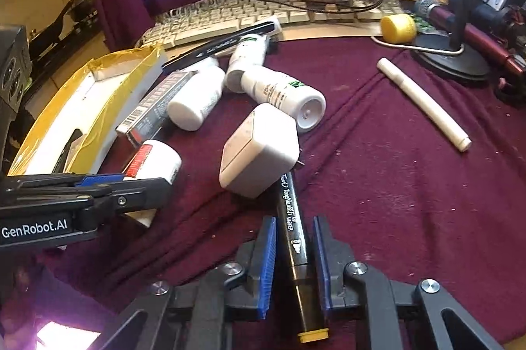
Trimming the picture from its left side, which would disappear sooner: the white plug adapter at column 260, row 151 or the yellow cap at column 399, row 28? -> the white plug adapter
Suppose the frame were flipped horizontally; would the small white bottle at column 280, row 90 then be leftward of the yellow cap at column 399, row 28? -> no
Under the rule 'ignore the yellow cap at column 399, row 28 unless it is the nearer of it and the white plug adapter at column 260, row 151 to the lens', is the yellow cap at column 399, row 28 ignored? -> yes
